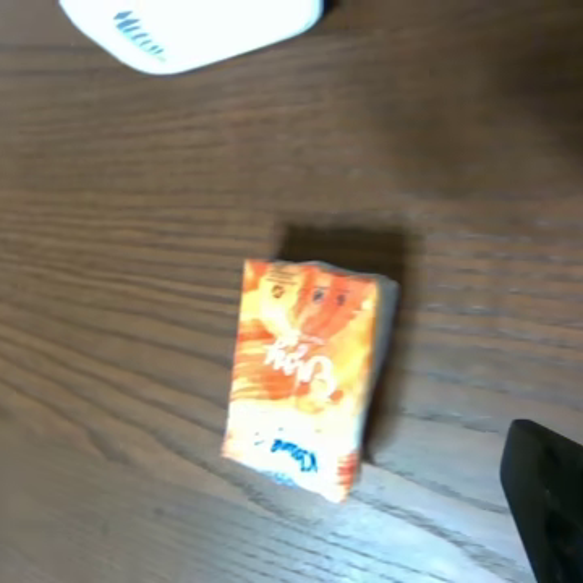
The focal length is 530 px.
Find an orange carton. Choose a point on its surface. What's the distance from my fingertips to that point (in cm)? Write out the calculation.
Where the fingertips would meet: pixel (220, 482), depth ≈ 9.5 cm
Orange carton: pixel (308, 376), depth ≈ 17.3 cm
Ahead = object depth − fingertip depth = 17.3 − 9.5 = 7.8 cm
Right of the fingertips ≈ 2.9 cm
Down from the fingertips ≈ -0.6 cm
Distance = √(ahead² + right² + down²) = √(7.8² + 2.9² + (-0.6)²) = 8.3 cm
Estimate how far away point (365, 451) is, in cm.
19.3
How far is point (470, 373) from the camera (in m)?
0.173
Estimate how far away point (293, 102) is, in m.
0.205
